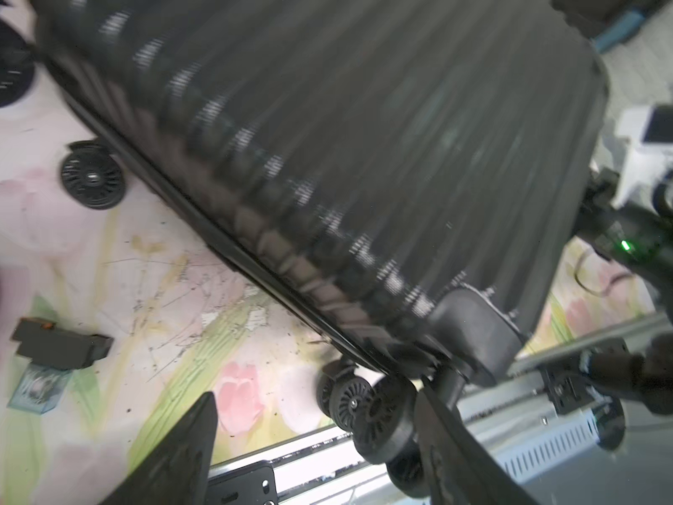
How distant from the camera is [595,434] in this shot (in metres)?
0.46

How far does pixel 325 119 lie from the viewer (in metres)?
0.14

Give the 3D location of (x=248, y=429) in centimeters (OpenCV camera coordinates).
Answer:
(-9.5, 17.7, 30.0)

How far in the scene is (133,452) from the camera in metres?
0.26

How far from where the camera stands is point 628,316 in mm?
555

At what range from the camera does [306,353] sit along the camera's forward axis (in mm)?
338

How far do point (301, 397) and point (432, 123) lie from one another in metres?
0.29

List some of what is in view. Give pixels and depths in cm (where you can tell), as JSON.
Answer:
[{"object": "small dark block", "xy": [58, 344], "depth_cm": 24.2}, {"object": "suitcase wheel", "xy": [374, 411]}]

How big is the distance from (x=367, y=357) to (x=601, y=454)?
0.50m

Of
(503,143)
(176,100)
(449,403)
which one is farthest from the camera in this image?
(503,143)

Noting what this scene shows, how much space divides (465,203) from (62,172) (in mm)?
377

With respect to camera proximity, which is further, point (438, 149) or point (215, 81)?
point (438, 149)

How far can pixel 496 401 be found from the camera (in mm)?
413

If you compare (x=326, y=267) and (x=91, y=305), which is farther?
(x=91, y=305)

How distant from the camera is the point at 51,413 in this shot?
0.809 feet

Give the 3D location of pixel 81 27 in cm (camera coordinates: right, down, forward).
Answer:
(-11.0, -9.1, 11.3)

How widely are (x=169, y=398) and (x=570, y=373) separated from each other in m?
0.56

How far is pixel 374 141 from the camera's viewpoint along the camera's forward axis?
0.463ft
